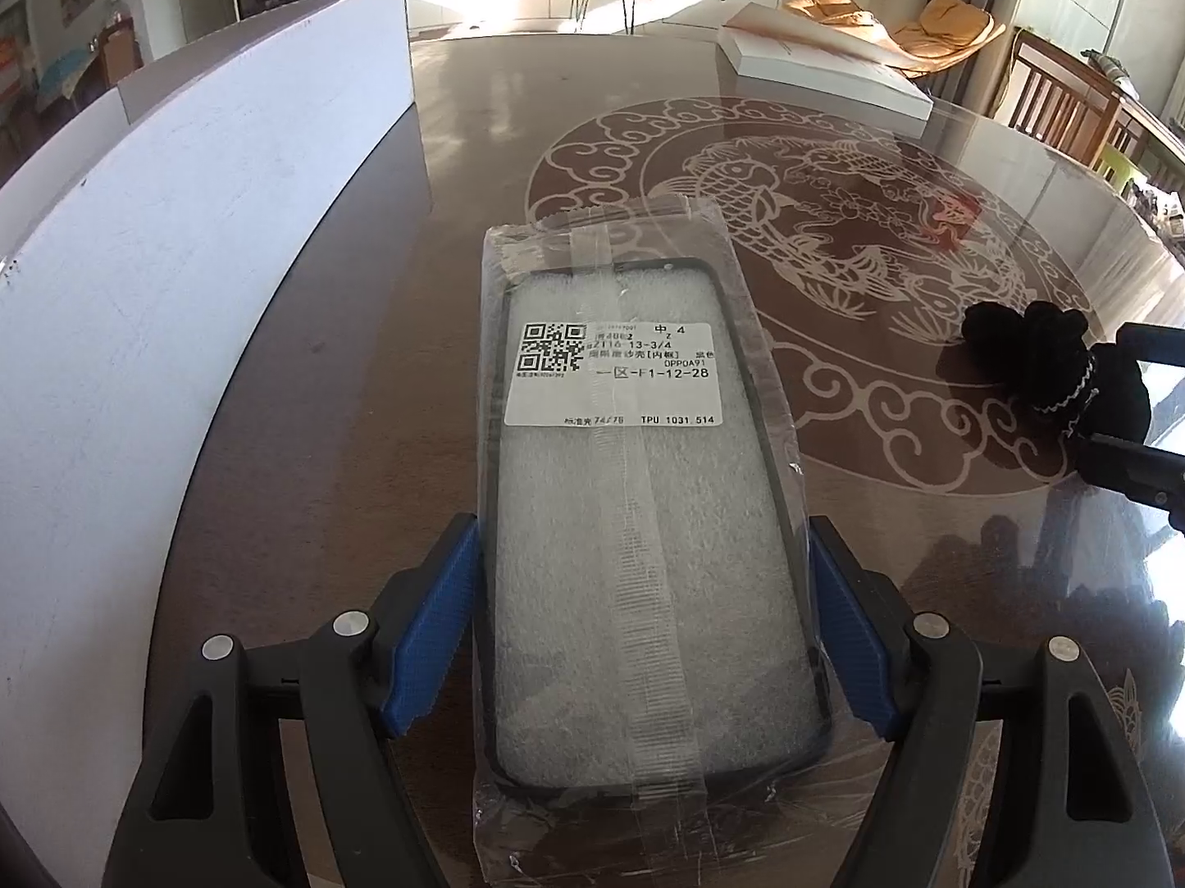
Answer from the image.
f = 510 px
If the white label located at <574, 371> rolls and bumps the white divider located at <305, 116>, does the white divider located at <305, 116> get pushed left or right as the camera sees it? Left
Which way does the white divider located at <305, 116> slide in the picture if it's pulled toward the white label located at <574, 371>, left or right? Right
